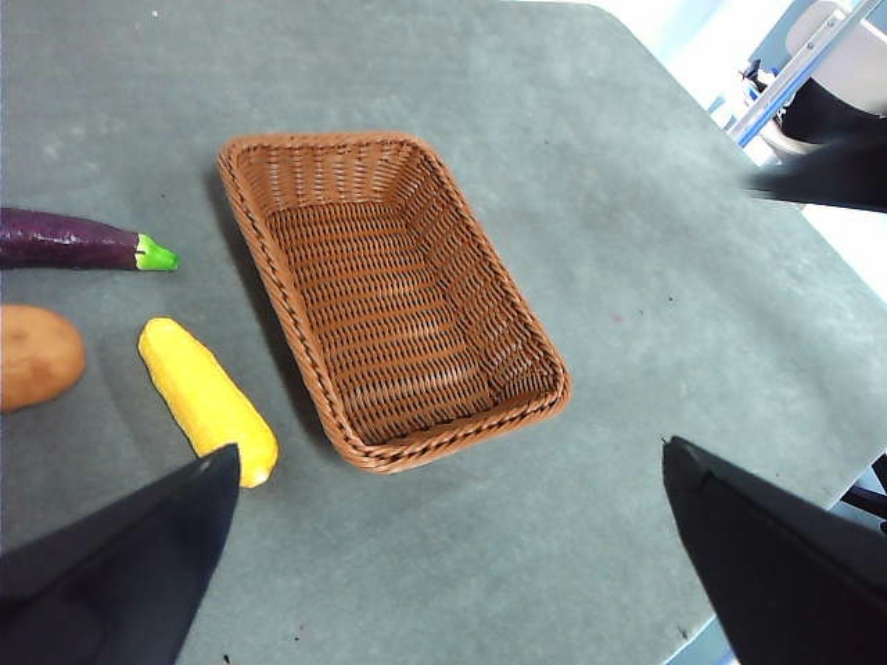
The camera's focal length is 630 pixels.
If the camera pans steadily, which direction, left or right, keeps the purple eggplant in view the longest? Left.
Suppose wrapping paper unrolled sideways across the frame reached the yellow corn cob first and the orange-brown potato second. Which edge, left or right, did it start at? Right.
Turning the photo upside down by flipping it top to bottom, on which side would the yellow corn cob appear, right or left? Left.
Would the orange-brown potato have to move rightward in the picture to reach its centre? Yes.
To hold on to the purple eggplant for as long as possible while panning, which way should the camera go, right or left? Left.
